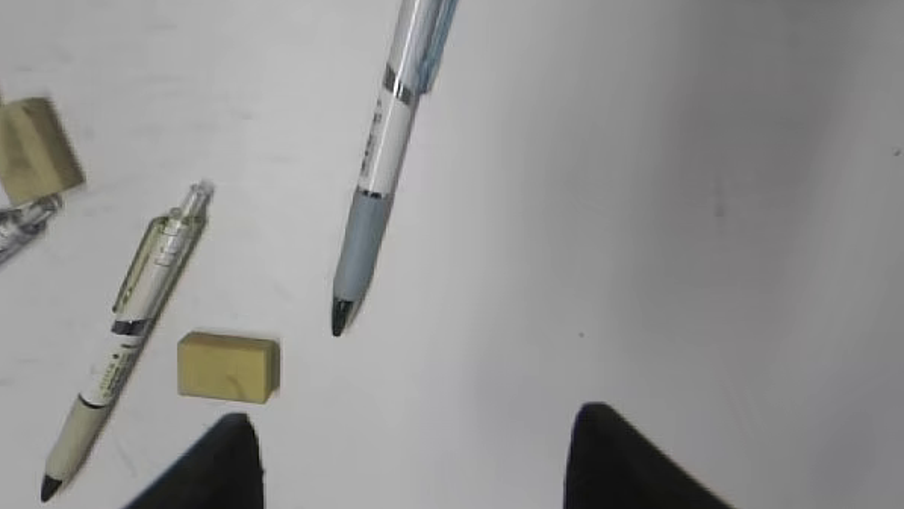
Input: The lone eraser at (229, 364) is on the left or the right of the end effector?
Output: left
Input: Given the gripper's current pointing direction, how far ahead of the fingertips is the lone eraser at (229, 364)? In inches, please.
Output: 5.3
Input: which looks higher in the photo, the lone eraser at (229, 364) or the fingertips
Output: the lone eraser at (229, 364)
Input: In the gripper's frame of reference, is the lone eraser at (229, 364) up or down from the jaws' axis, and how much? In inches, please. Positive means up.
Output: -2.1
